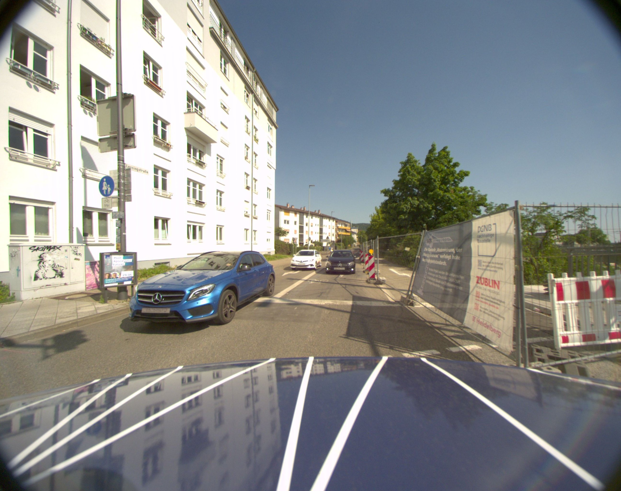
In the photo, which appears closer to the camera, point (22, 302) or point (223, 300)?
point (223, 300)

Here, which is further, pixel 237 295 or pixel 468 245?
pixel 237 295

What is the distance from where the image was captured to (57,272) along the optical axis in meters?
6.35

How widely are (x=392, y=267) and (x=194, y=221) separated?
16.0 meters

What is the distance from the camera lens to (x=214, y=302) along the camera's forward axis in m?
4.07

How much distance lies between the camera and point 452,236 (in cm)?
416

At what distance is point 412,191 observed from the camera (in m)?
23.2

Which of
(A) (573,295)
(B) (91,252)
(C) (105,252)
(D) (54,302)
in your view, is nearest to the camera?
(A) (573,295)

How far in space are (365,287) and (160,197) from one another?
1226 cm

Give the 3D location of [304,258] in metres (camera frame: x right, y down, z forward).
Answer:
(-0.52, 0.76, 15.27)

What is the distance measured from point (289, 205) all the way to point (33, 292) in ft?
227

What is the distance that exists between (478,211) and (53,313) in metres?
23.4

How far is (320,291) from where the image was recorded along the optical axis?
341 inches

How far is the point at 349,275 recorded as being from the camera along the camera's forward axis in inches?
523

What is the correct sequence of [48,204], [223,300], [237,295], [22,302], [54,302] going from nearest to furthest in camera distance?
[223,300]
[237,295]
[22,302]
[54,302]
[48,204]

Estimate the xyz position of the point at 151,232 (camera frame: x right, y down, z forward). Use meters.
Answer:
(-8.67, -0.82, 11.77)

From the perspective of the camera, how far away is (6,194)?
690 cm

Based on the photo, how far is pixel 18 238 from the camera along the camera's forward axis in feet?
24.4

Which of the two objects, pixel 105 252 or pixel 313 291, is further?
pixel 105 252

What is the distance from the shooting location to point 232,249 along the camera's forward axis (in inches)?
770

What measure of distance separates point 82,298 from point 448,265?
10105 mm

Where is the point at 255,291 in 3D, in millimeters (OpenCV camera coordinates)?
(-1519, 1193, 5945)

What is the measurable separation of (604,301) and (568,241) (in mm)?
13579
